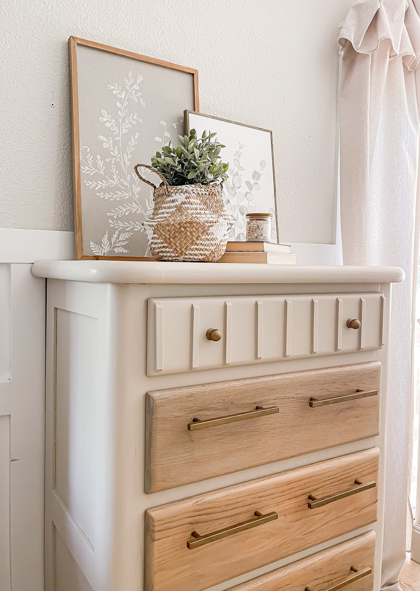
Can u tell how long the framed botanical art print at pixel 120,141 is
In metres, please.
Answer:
approx. 0.58 m
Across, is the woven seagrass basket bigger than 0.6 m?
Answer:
no
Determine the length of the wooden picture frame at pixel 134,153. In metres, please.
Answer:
approx. 0.57 m
